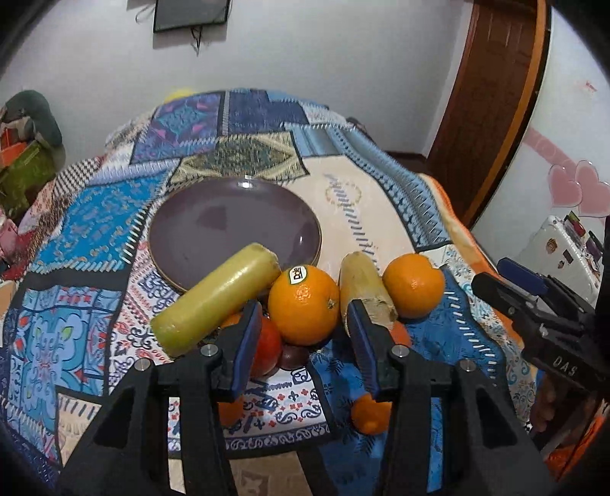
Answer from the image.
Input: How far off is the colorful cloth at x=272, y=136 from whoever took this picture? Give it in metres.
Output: 0.474 m
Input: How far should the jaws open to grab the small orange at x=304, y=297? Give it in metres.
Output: 0.054 m
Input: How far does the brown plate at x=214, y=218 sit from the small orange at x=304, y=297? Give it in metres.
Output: 0.169 m
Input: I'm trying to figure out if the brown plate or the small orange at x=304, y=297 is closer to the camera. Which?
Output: the small orange
